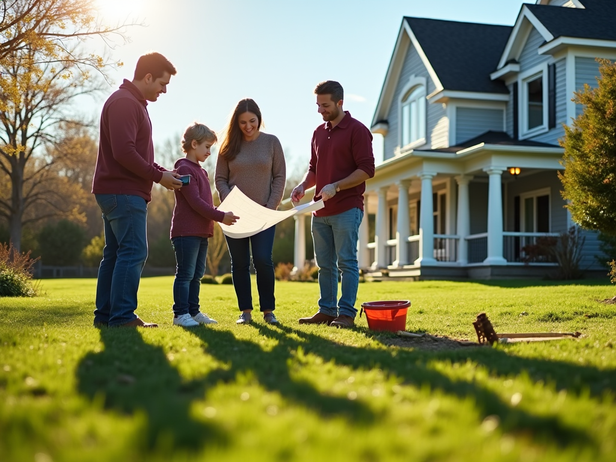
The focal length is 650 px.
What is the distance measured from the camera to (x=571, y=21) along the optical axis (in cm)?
1783

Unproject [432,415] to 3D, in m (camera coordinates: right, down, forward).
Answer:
(0.44, 0.65, 2.29)

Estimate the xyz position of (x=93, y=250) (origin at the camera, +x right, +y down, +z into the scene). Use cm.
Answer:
(-1243, 113, 3744)

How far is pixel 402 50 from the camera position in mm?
23250

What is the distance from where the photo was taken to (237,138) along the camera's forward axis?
247 inches

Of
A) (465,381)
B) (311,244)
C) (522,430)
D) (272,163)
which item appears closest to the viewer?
(522,430)

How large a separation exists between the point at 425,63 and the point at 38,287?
44.9 ft

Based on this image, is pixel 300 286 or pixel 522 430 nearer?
pixel 522 430

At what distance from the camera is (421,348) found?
195 inches

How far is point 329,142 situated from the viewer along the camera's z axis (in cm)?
640

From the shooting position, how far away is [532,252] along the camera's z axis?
16703 mm

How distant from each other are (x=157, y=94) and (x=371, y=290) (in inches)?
344

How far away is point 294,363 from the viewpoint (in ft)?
11.7

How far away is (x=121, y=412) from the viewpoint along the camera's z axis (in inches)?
91.0

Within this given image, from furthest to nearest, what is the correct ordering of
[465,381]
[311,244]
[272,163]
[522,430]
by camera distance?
[311,244] > [272,163] > [465,381] > [522,430]

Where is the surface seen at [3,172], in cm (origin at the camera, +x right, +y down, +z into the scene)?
(-1726, -332, 3659)

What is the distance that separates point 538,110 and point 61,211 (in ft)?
78.7

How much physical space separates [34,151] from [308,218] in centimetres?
1655

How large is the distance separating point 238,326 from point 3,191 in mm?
32929

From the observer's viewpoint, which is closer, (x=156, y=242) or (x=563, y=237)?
(x=563, y=237)

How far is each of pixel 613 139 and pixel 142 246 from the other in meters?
7.48

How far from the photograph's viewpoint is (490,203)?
17.1 metres

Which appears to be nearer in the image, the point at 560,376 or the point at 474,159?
the point at 560,376
